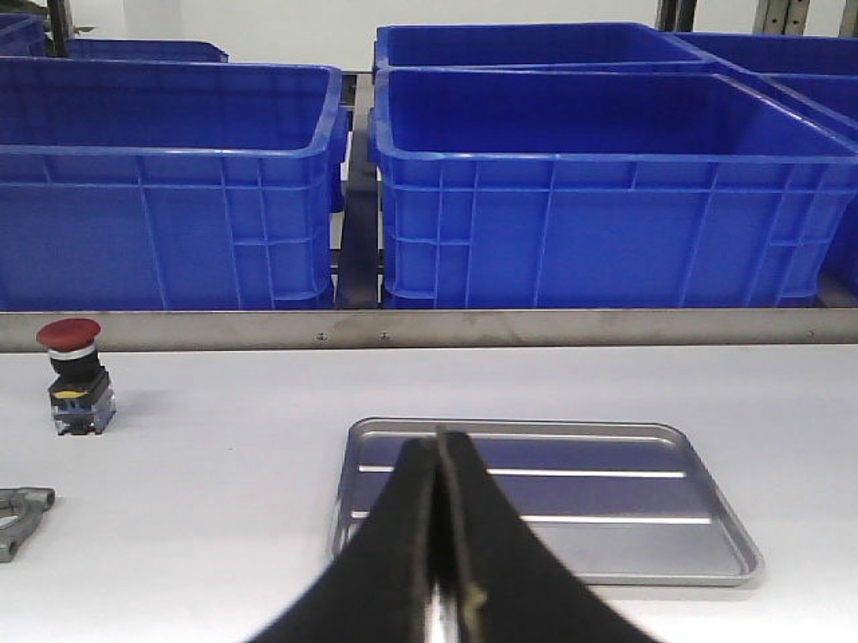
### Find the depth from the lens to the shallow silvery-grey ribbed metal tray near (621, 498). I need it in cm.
41.4 cm

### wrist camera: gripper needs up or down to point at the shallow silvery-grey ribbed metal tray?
down

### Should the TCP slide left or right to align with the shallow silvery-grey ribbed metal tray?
right

